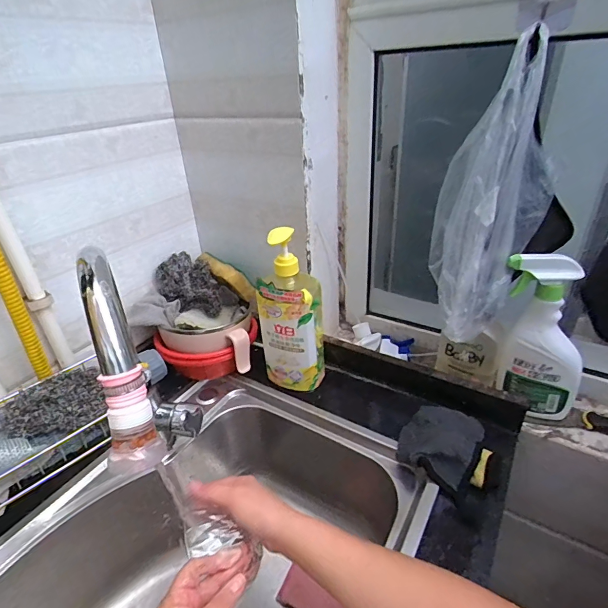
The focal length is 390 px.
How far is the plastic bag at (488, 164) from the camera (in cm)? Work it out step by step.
Opposite edges: (542, 22), (456, 342)
Real size: about 41.7 cm
Apparent size = sqrt((542 - 456)^2 + (342 - 22)^2) = 331 px
Distance from the camera = focal length * real size / apparent size = 390 * 41.7 / 331 = 49.1 cm
